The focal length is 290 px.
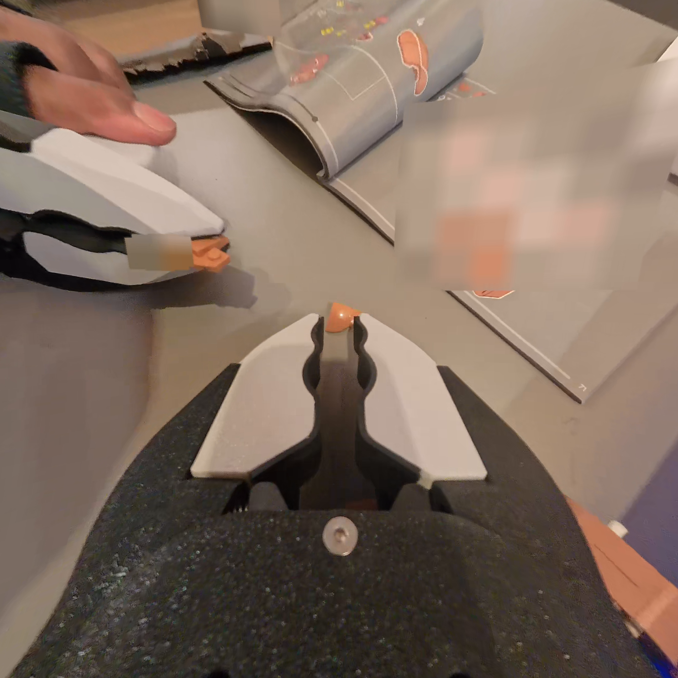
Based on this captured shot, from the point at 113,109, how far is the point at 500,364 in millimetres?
197

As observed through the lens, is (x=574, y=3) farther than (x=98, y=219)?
Yes

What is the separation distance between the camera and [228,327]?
0.559 feet

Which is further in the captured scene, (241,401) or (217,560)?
(241,401)

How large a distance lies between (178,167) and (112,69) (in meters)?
0.07

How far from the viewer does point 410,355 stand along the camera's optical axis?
9.9 centimetres

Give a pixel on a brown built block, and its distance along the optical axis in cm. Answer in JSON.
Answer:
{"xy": [626, 581], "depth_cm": 9.0}

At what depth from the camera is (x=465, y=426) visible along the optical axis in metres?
0.07

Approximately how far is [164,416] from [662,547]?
0.24 meters

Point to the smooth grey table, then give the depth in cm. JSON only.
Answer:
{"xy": [279, 226], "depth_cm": 18.7}

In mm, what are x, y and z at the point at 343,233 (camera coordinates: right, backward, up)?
(3, -179, 66)

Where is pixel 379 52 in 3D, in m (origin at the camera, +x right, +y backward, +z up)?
(0.023, -0.162, 0.162)

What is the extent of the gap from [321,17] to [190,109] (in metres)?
0.13

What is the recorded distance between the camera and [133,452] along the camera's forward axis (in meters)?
0.16

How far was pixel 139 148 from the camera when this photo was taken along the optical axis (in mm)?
114

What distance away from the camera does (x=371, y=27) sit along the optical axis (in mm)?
174

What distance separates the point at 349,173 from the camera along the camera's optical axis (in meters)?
0.18

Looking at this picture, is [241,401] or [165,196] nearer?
[241,401]

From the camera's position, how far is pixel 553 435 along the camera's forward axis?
135 mm
